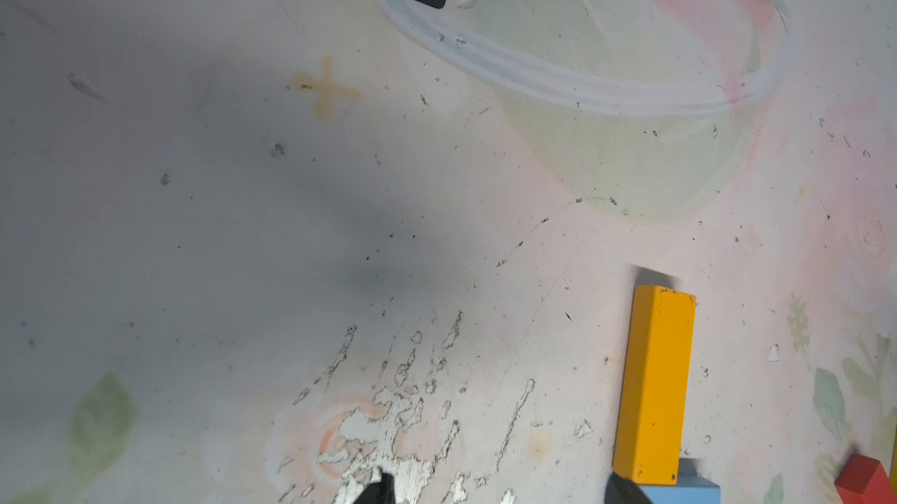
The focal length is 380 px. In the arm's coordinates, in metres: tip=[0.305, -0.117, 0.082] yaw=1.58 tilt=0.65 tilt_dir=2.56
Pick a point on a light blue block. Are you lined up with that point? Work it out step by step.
Light blue block: pixel (688, 502)
Spot straight below the gripper: (437, 400)
Offset right in the picture: about 0.123 m
Offset up in the picture: about -0.057 m
Picture right, in the arm's axes = (cos(yaw), sin(yaw)) = (cos(1.58), sin(1.58)) = (-0.009, 1.000)
Picture up, in the arm's axes = (-sin(yaw), cos(yaw)) = (-1.000, -0.009)
Move = offset right * picture right + offset up * picture up = 0.123 * (-0.009, 1.000) + (-0.057) * (-1.000, -0.009) = (0.056, 0.124) m
New position = tip + move = (0.305, -0.117) + (0.056, 0.124) = (0.361, 0.007) m
Length of the move = sqrt(0.056^2 + 0.124^2) = 0.136 m
Lined up (within 0.02 m)? 0.136 >= 0.02, so no
